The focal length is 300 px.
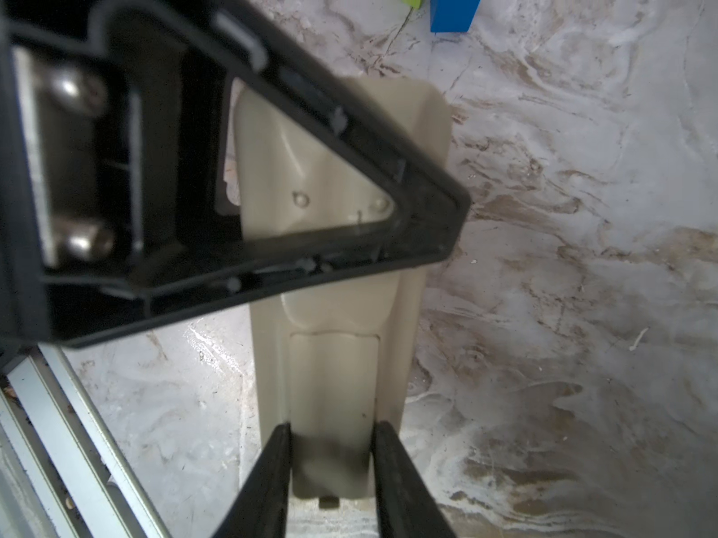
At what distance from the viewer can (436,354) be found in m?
0.209

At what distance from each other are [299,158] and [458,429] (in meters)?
0.200

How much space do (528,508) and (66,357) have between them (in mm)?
329

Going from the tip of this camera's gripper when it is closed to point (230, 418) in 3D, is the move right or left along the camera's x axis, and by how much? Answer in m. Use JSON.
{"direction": "left", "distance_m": 0.079}

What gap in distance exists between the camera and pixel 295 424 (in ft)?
0.276

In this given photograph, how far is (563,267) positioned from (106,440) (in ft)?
1.103

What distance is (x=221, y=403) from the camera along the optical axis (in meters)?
0.203

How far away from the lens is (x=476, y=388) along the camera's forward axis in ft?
0.678

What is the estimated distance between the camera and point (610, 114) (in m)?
0.238

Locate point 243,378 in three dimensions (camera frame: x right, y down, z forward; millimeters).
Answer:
(-81, 71, 205)

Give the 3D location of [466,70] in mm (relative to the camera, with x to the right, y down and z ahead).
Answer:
(83, -146, 243)

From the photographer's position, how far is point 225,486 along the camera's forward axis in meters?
0.195

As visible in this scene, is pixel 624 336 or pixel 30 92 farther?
pixel 624 336

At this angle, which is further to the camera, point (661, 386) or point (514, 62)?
point (514, 62)

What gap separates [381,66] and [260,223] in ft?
0.766

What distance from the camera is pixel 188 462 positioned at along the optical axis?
197 millimetres

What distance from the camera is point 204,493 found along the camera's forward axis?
0.194 m

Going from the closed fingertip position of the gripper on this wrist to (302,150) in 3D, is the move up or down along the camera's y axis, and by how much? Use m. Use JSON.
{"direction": "up", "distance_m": 0.071}

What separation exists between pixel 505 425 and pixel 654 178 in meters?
0.192

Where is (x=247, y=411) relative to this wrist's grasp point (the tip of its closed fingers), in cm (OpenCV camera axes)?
(-6.8, 4.2, 10.8)

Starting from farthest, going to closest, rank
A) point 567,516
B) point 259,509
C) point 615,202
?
point 615,202, point 567,516, point 259,509

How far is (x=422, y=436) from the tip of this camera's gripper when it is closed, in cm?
12.9

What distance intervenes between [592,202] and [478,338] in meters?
0.122

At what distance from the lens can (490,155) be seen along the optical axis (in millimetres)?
232

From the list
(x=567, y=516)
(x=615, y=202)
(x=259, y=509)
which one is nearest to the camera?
(x=259, y=509)

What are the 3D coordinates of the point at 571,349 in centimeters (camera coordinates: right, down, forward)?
(13.7, 4.9, 21.1)
